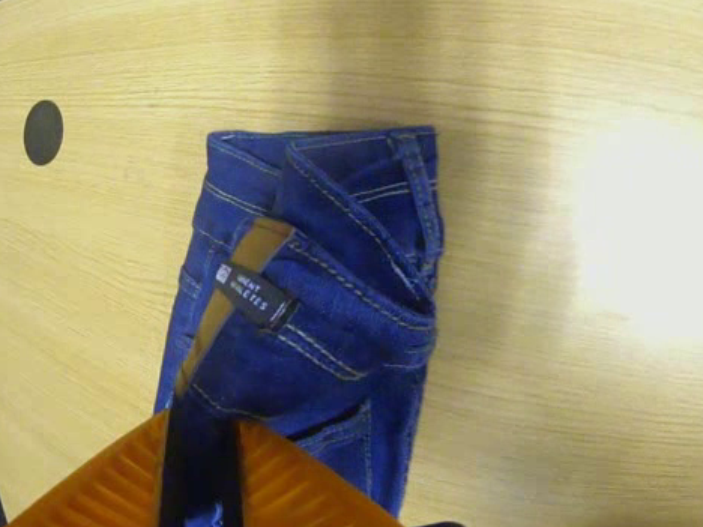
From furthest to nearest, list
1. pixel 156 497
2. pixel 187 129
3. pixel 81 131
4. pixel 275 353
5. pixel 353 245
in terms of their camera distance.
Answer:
pixel 81 131
pixel 187 129
pixel 353 245
pixel 275 353
pixel 156 497

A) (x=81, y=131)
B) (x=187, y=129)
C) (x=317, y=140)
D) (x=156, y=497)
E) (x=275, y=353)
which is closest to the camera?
(x=156, y=497)

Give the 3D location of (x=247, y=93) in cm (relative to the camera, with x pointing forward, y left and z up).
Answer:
(23.9, 5.3, 10.4)

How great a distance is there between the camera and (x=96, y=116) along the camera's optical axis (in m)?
0.28

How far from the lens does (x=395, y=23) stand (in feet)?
0.67

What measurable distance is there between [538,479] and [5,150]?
19.02 inches

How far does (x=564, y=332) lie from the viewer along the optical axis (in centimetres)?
20.3

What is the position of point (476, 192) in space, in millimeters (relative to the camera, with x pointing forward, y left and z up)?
(209, -58, 33)

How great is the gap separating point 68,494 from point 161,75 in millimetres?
267

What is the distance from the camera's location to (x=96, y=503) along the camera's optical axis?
0.08 m

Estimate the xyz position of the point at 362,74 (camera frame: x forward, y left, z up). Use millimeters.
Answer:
(217, -10, 102)

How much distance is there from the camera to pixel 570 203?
19.5cm

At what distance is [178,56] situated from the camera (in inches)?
9.85

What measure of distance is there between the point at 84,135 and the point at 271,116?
155mm

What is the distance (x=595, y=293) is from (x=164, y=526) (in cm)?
19.1

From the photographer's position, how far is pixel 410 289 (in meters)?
0.19

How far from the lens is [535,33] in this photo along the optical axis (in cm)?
18.5

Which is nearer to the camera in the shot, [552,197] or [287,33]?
[552,197]

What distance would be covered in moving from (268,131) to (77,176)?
164mm

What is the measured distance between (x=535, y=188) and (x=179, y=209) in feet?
0.64

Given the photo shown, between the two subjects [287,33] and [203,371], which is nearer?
[203,371]

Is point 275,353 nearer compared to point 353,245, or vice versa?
point 275,353

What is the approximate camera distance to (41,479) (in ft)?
1.30
